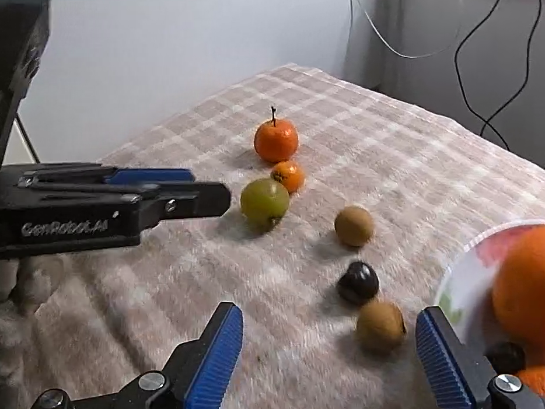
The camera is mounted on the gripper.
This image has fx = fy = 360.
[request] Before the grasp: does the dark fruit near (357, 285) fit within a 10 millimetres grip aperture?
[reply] no
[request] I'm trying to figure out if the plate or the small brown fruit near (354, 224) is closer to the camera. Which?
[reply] the plate
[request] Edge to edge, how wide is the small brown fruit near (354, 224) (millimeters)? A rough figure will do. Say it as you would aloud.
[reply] twenty-six millimetres
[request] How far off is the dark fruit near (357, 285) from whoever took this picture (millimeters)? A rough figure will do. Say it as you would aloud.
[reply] one hundred ninety-eight millimetres
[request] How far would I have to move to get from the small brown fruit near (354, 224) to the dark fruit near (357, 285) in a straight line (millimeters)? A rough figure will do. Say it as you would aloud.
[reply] forty-four millimetres
